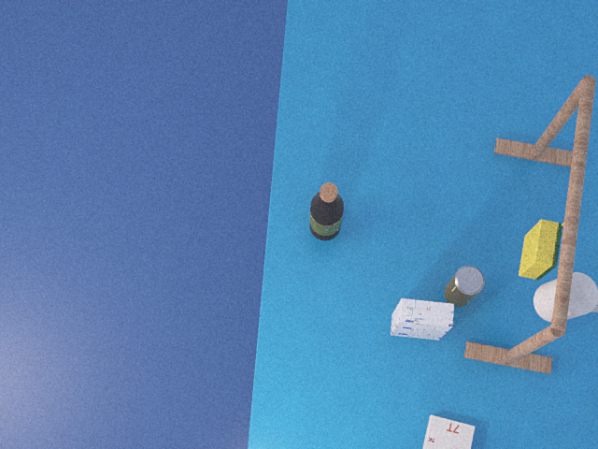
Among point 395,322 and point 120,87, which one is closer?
point 395,322

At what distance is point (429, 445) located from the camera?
171.2cm

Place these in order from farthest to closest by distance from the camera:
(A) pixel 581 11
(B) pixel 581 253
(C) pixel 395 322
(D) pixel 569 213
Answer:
(A) pixel 581 11 > (B) pixel 581 253 > (C) pixel 395 322 > (D) pixel 569 213

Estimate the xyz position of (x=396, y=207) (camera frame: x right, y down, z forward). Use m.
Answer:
(0.189, -0.033, 1.852)

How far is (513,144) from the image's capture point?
1.873 meters

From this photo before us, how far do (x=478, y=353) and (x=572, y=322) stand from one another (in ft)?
0.625

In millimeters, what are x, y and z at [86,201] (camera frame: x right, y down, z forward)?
(-552, -60, 2487)

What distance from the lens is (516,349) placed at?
5.447 feet

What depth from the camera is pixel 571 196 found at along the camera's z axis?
4.849 feet

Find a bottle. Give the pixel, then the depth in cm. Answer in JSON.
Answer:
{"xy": [326, 212], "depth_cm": 167.7}

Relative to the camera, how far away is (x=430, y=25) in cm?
195.0

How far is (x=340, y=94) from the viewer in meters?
1.911

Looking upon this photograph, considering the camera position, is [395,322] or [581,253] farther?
[581,253]

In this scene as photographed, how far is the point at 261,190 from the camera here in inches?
98.26

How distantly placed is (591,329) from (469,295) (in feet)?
0.932

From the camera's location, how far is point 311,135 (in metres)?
1.890

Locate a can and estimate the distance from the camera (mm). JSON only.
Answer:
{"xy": [464, 285], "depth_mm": 1677}

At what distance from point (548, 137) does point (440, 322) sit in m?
0.415

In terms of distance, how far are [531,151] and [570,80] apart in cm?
17.9
